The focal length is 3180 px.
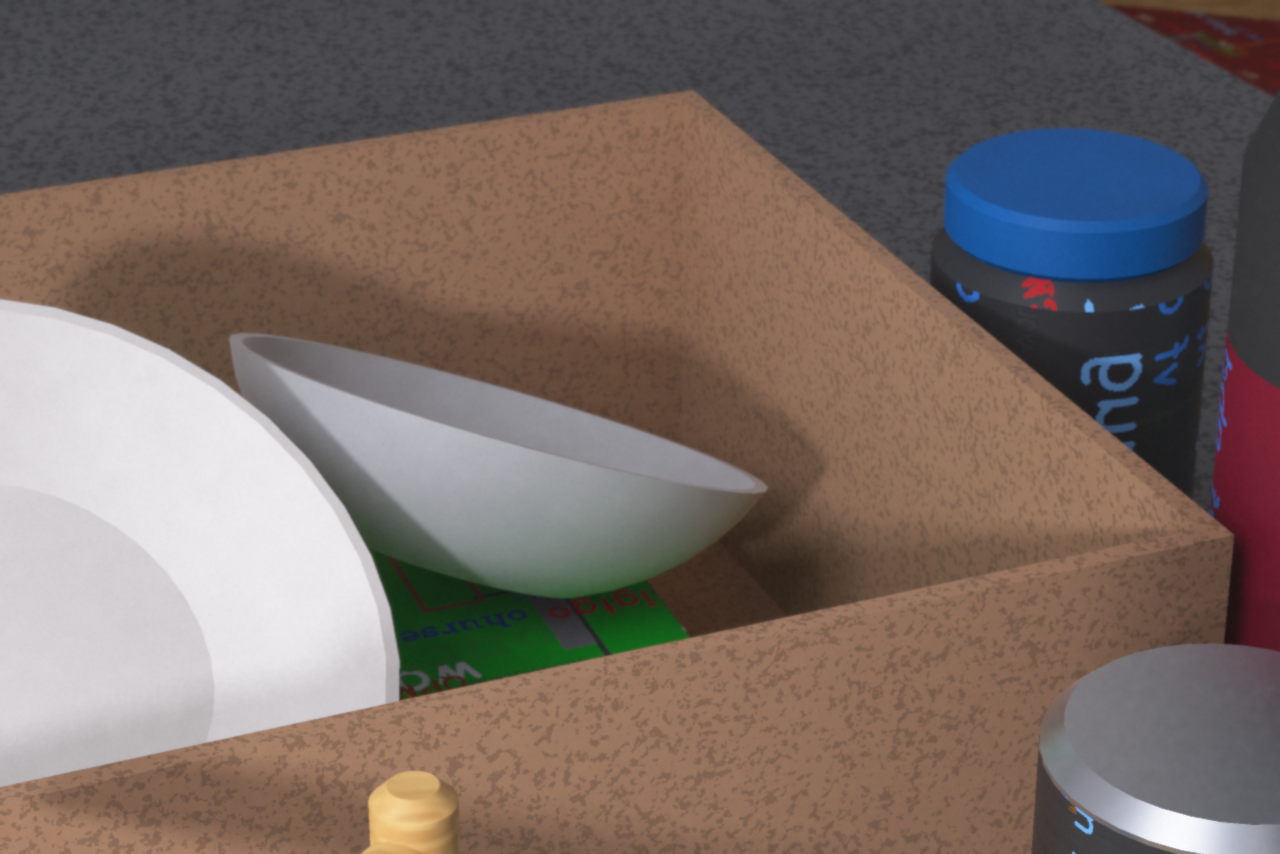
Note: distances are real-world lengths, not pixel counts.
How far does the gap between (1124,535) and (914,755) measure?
7.2 cm

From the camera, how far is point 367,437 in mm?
686

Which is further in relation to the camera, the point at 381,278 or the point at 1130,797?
the point at 381,278

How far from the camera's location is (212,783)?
54.5 cm

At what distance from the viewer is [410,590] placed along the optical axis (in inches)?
29.84

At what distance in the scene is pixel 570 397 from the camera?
84.6 centimetres

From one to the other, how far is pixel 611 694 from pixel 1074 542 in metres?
0.136

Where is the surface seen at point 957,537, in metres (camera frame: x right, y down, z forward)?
(0.071, 0.025, 0.715)

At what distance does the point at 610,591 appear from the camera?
758 mm

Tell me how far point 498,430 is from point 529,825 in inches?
9.26

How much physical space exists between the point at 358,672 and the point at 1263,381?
0.191m

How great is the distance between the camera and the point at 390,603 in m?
0.752

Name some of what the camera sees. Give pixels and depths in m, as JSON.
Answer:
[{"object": "bowl", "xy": [486, 481], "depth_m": 0.683}]

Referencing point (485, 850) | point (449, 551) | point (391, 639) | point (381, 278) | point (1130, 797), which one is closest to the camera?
point (1130, 797)

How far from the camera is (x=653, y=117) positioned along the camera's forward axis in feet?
2.689

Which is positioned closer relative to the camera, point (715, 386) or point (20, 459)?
point (20, 459)

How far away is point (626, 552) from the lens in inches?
27.75

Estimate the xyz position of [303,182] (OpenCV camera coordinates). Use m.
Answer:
(-0.083, -0.061, 0.788)
